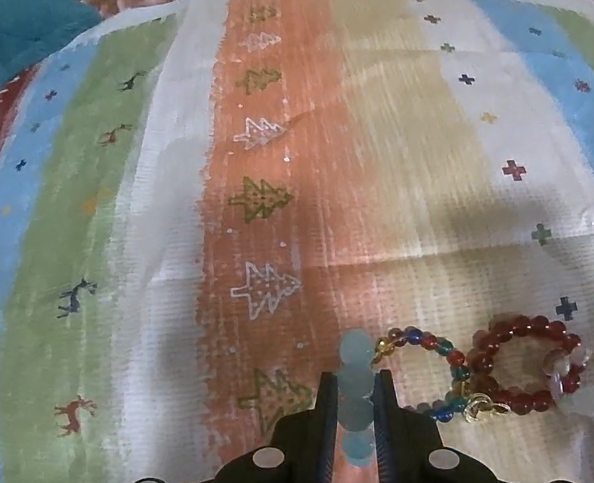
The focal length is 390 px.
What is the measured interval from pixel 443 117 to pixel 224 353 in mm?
244

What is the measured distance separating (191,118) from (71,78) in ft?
0.772

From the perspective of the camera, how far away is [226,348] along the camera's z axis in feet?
0.709

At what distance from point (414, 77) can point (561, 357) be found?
0.263 metres

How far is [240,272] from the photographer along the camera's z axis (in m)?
0.241

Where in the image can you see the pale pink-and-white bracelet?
[593,389]

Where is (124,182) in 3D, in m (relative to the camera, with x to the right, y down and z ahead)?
(-0.140, -0.050, 0.294)

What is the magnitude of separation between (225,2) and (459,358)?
48.2 cm

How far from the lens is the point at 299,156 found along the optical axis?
11.25 inches

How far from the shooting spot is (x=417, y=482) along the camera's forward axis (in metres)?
0.067

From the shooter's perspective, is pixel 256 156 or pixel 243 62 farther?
pixel 243 62

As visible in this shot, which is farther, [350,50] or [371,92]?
[350,50]

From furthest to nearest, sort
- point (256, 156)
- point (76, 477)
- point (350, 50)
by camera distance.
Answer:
point (350, 50) → point (256, 156) → point (76, 477)

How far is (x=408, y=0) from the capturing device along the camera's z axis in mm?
406

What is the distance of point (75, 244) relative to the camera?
0.887 ft

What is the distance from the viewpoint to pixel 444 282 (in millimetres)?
226

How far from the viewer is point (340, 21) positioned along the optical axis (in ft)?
1.252

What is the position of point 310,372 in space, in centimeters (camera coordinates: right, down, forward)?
(0.6, 7.1, 20.6)
